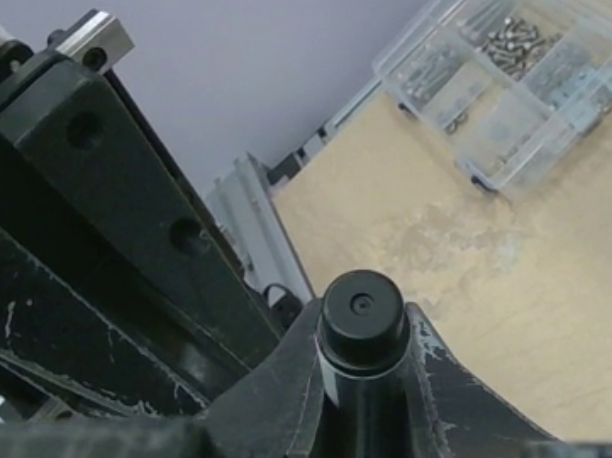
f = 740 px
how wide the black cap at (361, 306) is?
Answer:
The black cap at (361, 306) is roughly 1.3 cm across.
